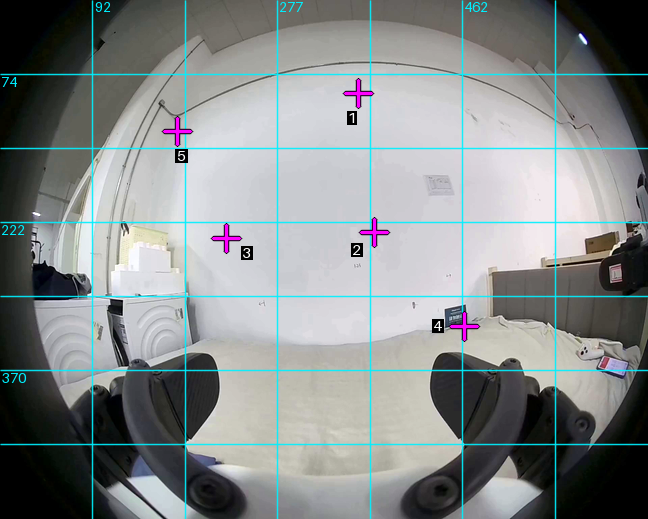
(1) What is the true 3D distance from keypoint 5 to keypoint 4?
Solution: about 340 centimetres
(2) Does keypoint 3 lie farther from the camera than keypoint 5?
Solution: no
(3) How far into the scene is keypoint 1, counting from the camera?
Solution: about 130 centimetres
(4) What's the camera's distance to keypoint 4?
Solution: about 94 centimetres
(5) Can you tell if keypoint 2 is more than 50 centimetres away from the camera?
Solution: yes
